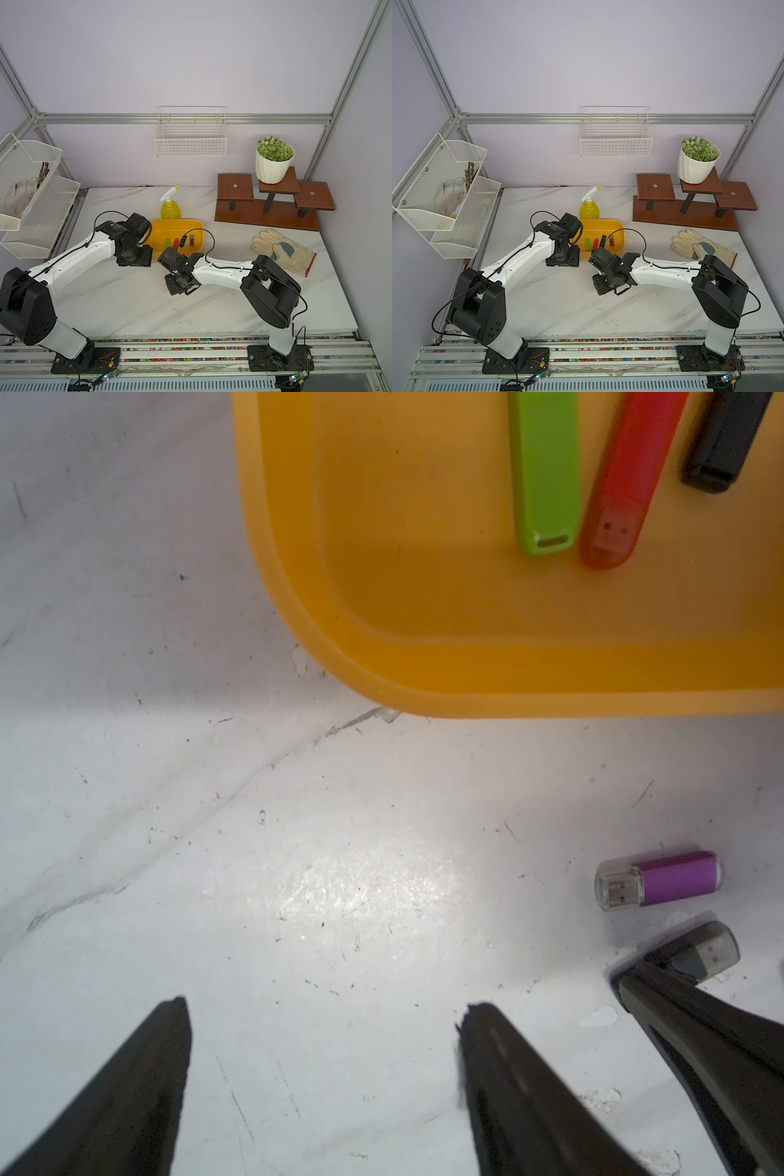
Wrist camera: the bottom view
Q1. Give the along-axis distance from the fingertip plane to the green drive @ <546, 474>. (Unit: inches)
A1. About 4.3 in.

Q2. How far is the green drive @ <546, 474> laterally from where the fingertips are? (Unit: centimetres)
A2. I'd say 7.0 cm to the right.

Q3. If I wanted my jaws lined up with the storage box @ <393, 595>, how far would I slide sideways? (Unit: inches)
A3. Should be 0.8 in to the right.

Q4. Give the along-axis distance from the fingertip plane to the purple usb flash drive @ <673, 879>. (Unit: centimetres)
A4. That'd be 8.4 cm.

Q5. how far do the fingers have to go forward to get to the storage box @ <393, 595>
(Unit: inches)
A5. 4.3 in from the fingertips.

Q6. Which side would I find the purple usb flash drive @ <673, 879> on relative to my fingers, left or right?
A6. Right, as far as I can tell.

